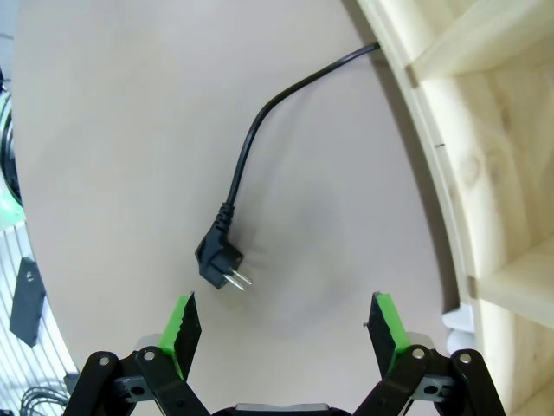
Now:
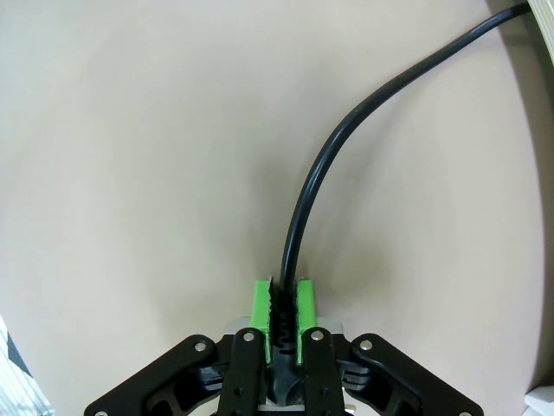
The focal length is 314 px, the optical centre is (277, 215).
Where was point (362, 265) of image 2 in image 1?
[277, 189]
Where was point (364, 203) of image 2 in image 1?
[276, 153]
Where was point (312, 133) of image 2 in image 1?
[246, 116]
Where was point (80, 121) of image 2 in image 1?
[116, 111]
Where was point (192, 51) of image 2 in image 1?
[184, 75]
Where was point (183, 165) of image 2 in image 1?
[176, 135]
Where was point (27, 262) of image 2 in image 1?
[66, 200]
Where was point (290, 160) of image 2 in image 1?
[234, 131]
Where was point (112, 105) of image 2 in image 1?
[137, 103]
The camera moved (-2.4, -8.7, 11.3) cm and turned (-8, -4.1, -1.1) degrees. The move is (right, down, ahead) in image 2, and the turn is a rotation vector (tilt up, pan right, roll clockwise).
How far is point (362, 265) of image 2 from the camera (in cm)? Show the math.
In image 1: (277, 189)
Lens distortion: small
Without the rotation = (277, 189) rotated by (8, 4.1, 1.1) degrees = (301, 144)
Disparity in y = 144 - 265 = -121 px
Pixels from centre = 144 - 215 = -71 px
Depth = (focal length * move down - pixels from centre * move ahead) / disparity = (314 * (-8.7) - (-71) * 11.3) / (-121) = (-2731.8 - (-802.3)) / (-121) = -1929.5 / (-121) = 15.9 cm
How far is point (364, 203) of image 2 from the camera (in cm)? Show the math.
In image 1: (276, 153)
Lens distortion: small
Without the rotation = (276, 153) rotated by (8, 4.1, 1.1) degrees = (301, 106)
Disparity in y = 106 - 203 = -97 px
Pixels from centre = 106 - 215 = -109 px
Depth = (focal length * move down - pixels from centre * move ahead) / disparity = (314 * (-8.7) - (-109) * 11.3) / (-97) = (-2731.8 - (-1231.7)) / (-97) = -1500.1 / (-97) = 15.5 cm
